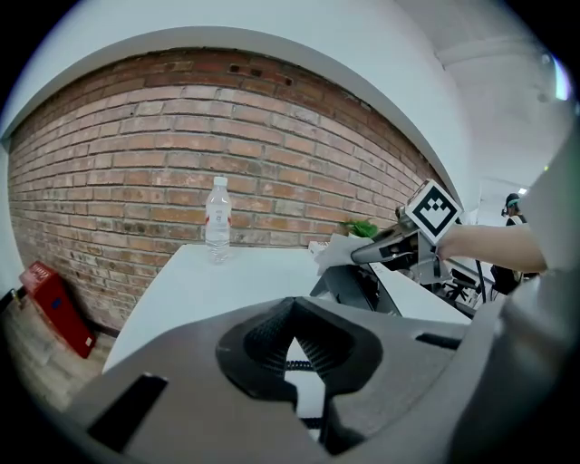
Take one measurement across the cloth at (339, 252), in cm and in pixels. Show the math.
Real size ≈ 6.4 cm
Edges: (329, 243), (352, 263)
Apparent size = √((352 − 329)² + (263 − 243)²) = 30 px
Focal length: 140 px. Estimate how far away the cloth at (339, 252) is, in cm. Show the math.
Depth = focal length × real size / apparent size = 140 × 6.4 / 30 = 29.9 cm
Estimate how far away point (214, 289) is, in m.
0.258
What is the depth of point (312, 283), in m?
0.354
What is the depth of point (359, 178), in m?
0.561
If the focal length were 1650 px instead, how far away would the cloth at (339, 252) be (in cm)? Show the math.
Depth = focal length × real size / apparent size = 1650 × 6.4 / 30 = 352.0 cm
